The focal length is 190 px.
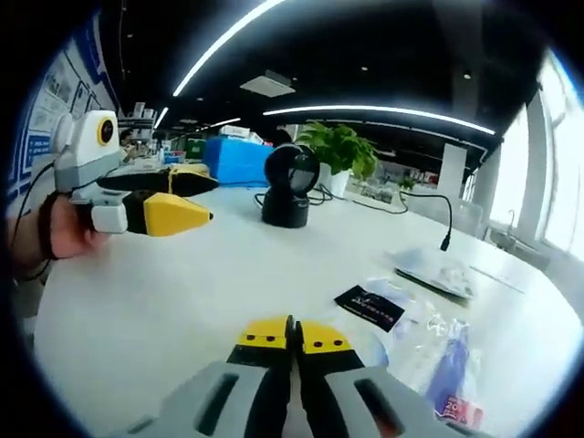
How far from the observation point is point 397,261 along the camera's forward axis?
0.257 metres

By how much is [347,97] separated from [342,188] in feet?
12.297

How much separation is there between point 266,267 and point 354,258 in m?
0.119

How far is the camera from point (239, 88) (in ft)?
11.780

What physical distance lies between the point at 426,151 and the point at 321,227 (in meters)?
5.605

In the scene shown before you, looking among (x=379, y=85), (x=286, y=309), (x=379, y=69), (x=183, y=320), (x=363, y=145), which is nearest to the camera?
(x=183, y=320)

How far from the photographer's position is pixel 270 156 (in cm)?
30.1

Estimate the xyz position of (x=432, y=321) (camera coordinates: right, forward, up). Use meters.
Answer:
(0.124, 0.138, -0.092)

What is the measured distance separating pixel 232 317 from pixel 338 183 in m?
0.747

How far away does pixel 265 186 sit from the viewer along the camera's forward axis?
66.4 cm

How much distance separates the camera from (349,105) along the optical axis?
365.3 centimetres

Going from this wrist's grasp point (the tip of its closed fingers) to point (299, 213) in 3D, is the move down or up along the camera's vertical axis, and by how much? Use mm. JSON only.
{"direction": "up", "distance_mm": 74}

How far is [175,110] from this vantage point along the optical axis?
446.4cm

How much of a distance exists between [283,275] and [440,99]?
3840mm

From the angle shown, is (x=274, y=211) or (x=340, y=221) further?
(x=340, y=221)

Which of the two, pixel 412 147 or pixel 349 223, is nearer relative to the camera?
pixel 349 223

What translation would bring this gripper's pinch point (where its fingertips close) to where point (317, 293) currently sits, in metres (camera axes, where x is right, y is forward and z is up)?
(0.001, 0.042, -0.006)

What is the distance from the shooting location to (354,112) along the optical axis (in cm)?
402.5

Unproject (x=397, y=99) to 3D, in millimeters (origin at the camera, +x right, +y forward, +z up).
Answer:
(1814, 2834, 2453)

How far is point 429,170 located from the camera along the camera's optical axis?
4460 millimetres

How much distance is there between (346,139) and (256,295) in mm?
694

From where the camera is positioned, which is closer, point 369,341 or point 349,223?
point 369,341

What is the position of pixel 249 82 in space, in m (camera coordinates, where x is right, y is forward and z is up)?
(-1.116, 3.083, 2.958)

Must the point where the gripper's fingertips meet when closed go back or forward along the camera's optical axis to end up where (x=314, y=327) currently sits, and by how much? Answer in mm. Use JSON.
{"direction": "back", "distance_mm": 34}

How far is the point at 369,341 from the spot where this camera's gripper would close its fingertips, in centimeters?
4.6

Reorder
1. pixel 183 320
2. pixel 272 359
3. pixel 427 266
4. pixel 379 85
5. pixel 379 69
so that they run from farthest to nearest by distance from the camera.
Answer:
pixel 379 85
pixel 379 69
pixel 427 266
pixel 183 320
pixel 272 359

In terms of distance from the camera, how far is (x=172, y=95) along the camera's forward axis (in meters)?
3.541
